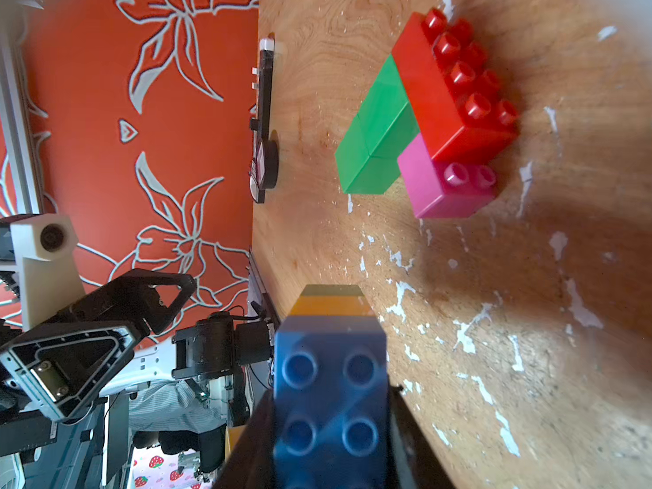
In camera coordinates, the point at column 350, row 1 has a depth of 9.8 inches.
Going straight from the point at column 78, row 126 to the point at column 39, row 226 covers 18.4 inches.
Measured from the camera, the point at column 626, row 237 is 3.5 inches away.
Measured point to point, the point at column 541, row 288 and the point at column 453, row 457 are 3.9 inches apart.
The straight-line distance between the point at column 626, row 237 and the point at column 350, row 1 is 10.3 inches.
